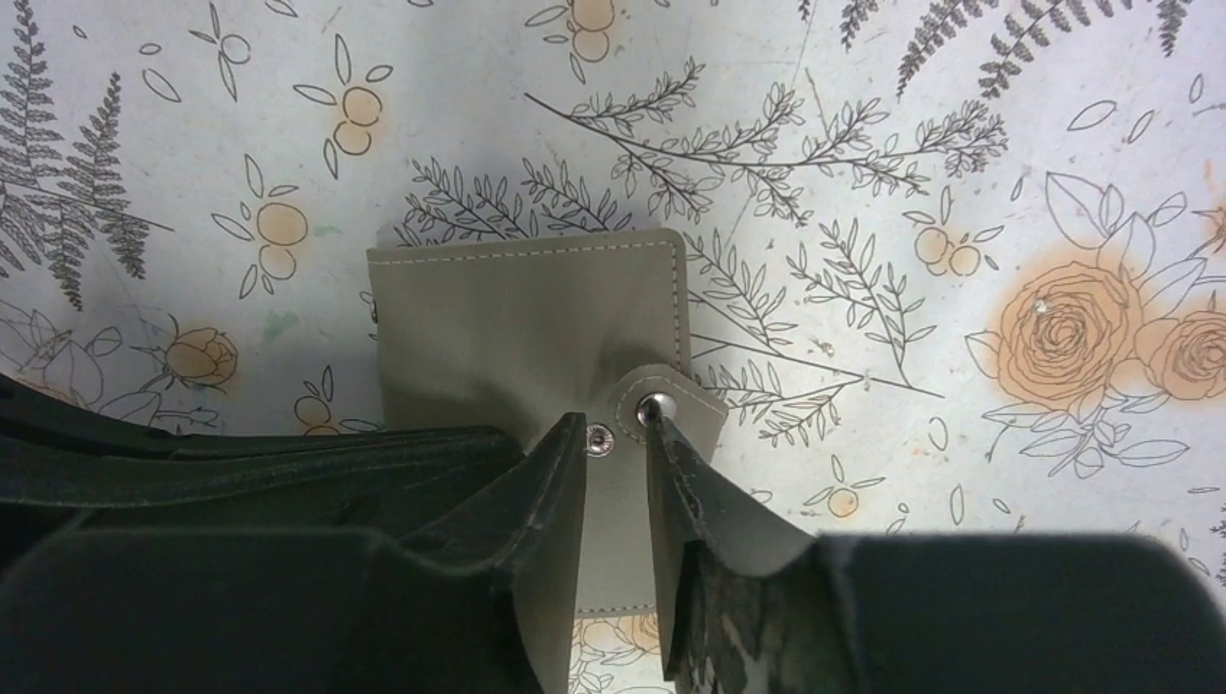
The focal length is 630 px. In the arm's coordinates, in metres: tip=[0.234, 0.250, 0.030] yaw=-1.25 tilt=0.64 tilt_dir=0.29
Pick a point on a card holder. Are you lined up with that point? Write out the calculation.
Card holder: at (521, 318)
Going straight down, the gripper lands at: (615, 421)
Offset right in the picture ≈ -0.022 m
Offset up in the picture ≈ 0.026 m
Picture right, in the arm's axes = (cos(yaw), sin(yaw)) = (cos(-1.25), sin(-1.25)) = (0.315, -0.949)
Picture up, in the arm's axes = (-sin(yaw), cos(yaw)) = (0.949, 0.315)
Move = offset right × picture right + offset up × picture up = -0.022 × (0.315, -0.949) + 0.026 × (0.949, 0.315) = (0.018, 0.029) m
Target = tip + move = (0.234, 0.250) + (0.018, 0.029) = (0.252, 0.279) m
Length of the move = √(0.018² + 0.029²) = 0.034 m
Lined up (within 0.02 m)? 0.034 ≥ 0.02, so no
